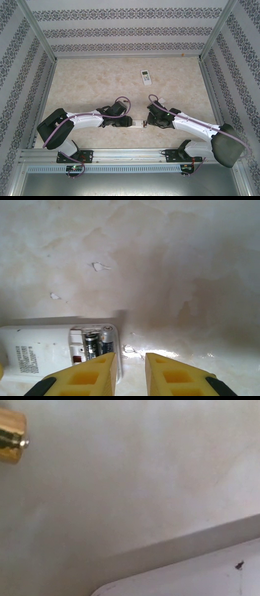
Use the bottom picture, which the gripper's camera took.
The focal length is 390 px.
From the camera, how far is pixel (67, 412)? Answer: 9.2 centimetres
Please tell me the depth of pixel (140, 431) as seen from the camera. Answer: 9.9 centimetres
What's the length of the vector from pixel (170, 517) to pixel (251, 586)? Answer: 2.8 centimetres
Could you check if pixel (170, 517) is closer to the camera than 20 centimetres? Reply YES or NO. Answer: YES
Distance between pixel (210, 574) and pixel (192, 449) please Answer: 3.4 centimetres
